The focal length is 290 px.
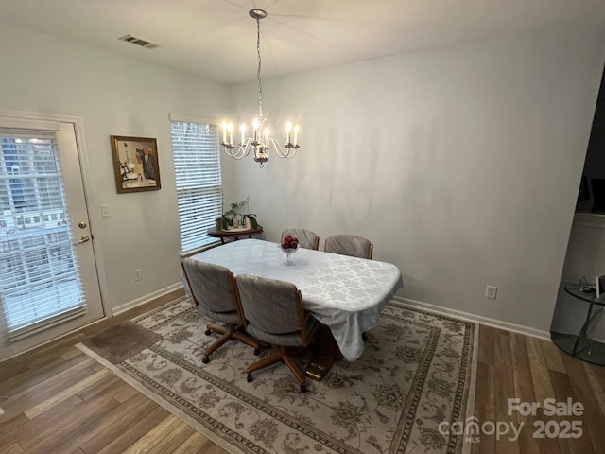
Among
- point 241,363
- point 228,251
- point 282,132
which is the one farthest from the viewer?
point 282,132

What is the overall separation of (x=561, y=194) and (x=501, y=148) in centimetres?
60

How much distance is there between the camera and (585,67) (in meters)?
2.25

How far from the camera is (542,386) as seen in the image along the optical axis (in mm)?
2131

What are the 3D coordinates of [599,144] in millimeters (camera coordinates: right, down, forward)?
(2996, -834, 2936)

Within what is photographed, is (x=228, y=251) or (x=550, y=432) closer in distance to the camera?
(x=550, y=432)

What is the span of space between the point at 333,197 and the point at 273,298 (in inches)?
78.5

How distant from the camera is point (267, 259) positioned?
8.82 ft

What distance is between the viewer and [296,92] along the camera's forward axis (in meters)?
3.58

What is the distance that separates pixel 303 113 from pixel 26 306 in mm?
3357

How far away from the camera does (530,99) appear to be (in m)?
2.45

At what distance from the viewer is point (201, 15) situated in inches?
83.7

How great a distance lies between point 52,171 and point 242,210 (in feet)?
7.41

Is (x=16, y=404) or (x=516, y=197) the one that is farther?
(x=516, y=197)

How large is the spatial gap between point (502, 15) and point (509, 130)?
898 mm

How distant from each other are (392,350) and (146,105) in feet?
11.7

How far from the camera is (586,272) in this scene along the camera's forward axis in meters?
2.65

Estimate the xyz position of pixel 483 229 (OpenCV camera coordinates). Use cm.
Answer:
(174, 2, 279)

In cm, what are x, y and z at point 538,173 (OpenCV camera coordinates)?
(203, -46, 250)

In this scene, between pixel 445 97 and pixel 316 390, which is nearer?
pixel 316 390

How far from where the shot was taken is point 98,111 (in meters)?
2.86

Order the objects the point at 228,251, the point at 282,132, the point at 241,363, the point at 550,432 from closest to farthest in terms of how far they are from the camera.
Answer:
the point at 550,432, the point at 241,363, the point at 228,251, the point at 282,132

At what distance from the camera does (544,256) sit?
8.49ft
